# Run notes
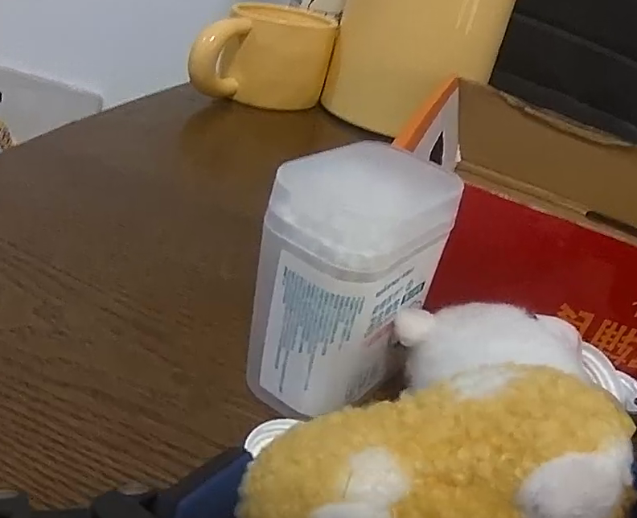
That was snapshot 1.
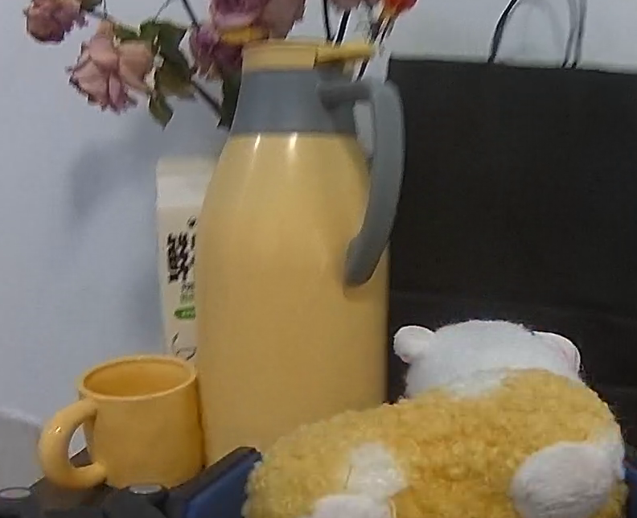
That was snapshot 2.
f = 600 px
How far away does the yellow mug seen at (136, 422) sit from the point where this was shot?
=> Roughly 0.401 metres from the viewpoint.
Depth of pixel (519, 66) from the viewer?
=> That's 0.454 metres.
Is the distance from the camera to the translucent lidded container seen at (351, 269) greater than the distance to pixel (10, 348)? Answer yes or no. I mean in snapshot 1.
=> No
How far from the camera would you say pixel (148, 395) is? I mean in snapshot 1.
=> Roughly 0.201 metres from the viewpoint.
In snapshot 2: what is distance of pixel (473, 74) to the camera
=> Close to 0.468 metres.
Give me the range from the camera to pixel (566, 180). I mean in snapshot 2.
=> That's 0.444 metres.
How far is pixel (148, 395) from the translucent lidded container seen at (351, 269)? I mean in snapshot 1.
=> Roughly 0.090 metres.
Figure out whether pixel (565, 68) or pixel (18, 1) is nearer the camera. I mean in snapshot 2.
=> Pixel (565, 68), by the look of it.
